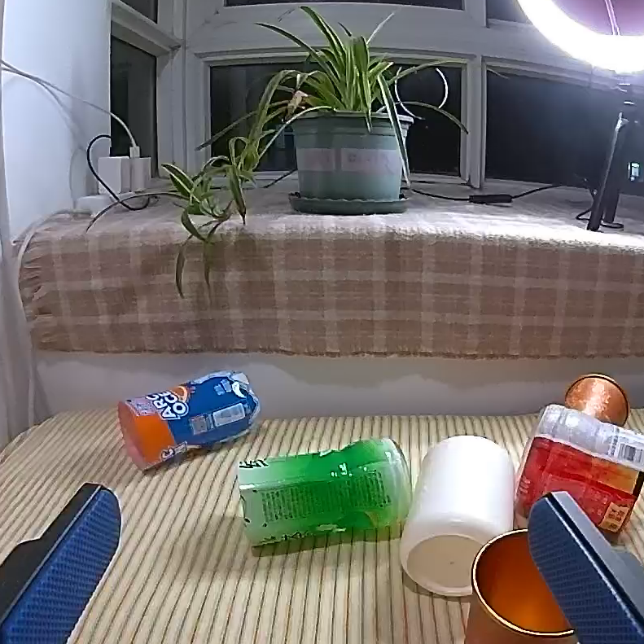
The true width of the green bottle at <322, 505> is 5.8 cm.
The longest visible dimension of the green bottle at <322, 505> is 11.6 cm.
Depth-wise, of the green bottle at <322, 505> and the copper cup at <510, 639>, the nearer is the copper cup.
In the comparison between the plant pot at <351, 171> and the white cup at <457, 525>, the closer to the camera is the white cup.
